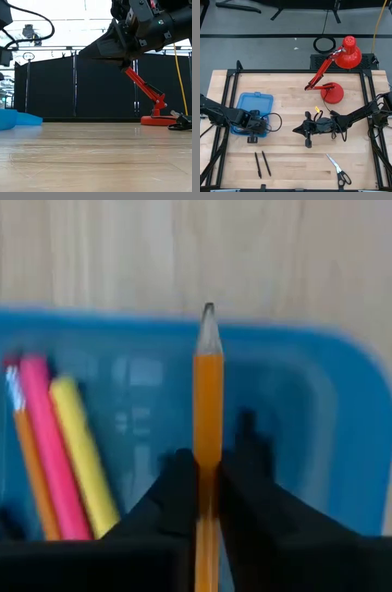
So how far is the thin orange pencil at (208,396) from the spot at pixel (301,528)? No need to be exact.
~4cm

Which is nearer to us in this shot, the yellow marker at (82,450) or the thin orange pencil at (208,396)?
The thin orange pencil, it seems.

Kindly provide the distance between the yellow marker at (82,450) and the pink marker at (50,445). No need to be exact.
Approximately 1cm.

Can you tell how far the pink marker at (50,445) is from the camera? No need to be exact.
The depth is 12cm.

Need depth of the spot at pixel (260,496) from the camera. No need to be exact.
Close to 7cm.

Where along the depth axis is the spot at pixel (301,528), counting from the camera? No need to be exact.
Around 6cm.

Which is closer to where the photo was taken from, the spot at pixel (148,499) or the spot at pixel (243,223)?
The spot at pixel (148,499) is the nearer one.

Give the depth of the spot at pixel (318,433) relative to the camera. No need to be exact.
I'd estimate 13cm.

